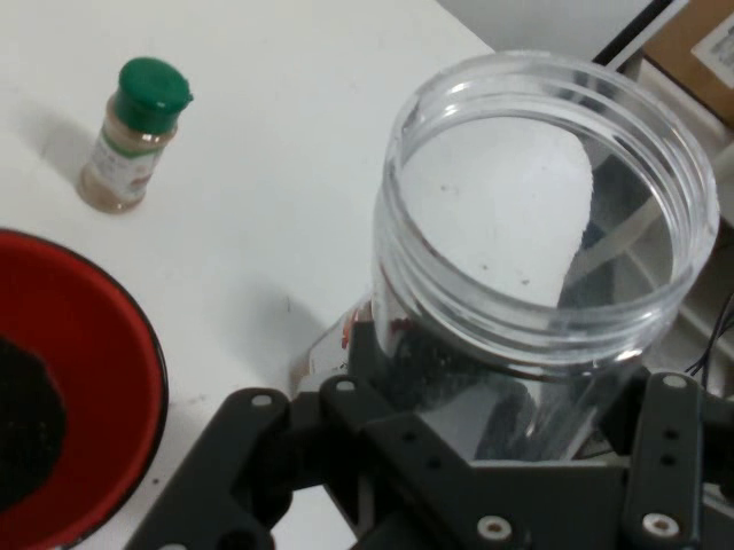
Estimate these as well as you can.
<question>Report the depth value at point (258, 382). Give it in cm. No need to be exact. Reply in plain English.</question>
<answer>Maybe 42 cm.</answer>
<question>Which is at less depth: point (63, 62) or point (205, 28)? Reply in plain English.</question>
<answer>It looks like point (63, 62) is nearer.</answer>
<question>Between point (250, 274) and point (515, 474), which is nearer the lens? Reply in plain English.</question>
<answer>point (515, 474)</answer>
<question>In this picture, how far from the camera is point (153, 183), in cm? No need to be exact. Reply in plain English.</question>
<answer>Maybe 46 cm.</answer>
